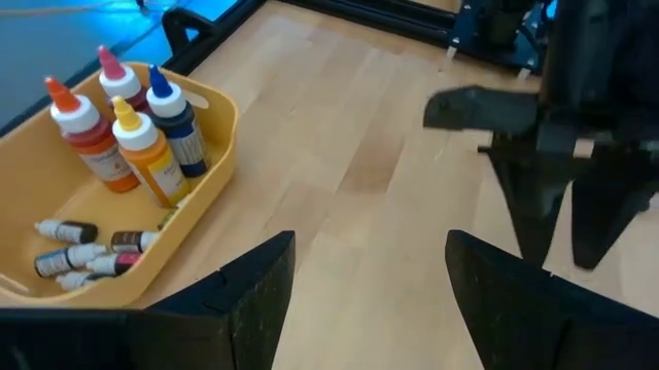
Prompt: From the camera's view, which side of the gripper, left or right, is the same side the food coloring bottle at (145, 149) is on?
Response: Left

Prompt: Which half of the photo would you search to find the part of the orange bin at (54, 189), left or right?
Response: Left

